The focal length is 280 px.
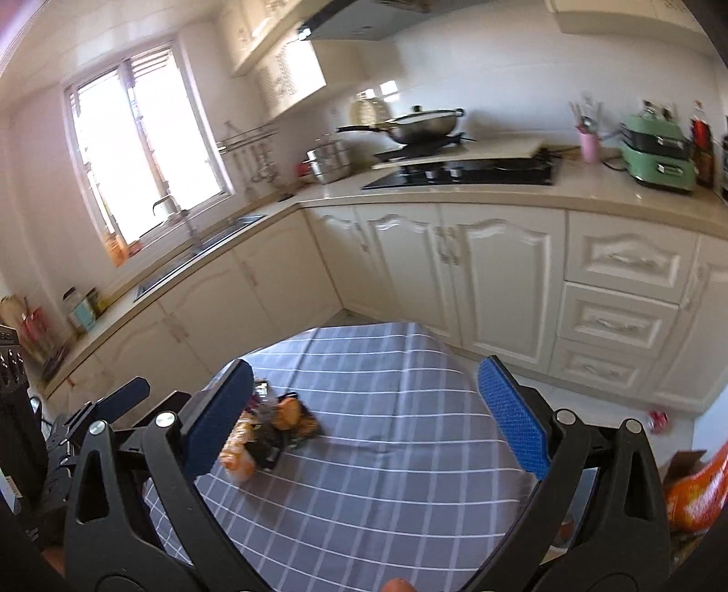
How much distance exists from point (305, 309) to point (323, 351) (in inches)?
43.32

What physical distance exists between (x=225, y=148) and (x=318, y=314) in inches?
49.92

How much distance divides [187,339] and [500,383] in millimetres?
1368

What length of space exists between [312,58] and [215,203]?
1.111 metres

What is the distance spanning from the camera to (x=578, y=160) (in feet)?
2.492

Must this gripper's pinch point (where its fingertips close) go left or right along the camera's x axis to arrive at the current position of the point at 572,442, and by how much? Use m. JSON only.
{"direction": "right", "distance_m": 0.056}

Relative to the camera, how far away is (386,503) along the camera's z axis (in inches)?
9.27

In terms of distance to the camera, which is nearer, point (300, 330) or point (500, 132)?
point (500, 132)

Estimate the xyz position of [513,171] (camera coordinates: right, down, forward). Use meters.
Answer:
(0.497, -0.370, 0.804)

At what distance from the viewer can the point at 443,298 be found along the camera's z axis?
43.22 inches

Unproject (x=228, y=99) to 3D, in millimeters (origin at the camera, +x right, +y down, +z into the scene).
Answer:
(-953, -1258, 1470)

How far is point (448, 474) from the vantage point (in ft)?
0.799

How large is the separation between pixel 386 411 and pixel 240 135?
6.371 feet

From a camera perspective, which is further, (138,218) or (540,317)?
(138,218)

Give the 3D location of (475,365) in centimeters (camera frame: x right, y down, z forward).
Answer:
(49.5, 37.8, 116.4)

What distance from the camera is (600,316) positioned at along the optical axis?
0.624m

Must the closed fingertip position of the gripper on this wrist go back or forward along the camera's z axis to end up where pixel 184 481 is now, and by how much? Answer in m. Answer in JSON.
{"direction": "back", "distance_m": 0.087}

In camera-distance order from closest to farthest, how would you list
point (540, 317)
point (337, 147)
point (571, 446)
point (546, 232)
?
point (571, 446), point (546, 232), point (540, 317), point (337, 147)

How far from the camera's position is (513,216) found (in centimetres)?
69.5

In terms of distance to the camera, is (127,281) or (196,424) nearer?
(196,424)

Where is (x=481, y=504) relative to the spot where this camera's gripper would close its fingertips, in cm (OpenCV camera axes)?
(11.5, 18.9, 7.0)

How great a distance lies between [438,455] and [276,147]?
6.755 ft

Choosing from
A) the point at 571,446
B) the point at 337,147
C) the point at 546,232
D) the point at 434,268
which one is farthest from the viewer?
the point at 337,147

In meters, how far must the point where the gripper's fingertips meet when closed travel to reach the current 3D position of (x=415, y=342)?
0.329

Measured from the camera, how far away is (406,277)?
3.901ft

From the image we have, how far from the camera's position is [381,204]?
40.76 inches

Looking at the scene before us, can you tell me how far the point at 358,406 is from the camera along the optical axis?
1.204ft
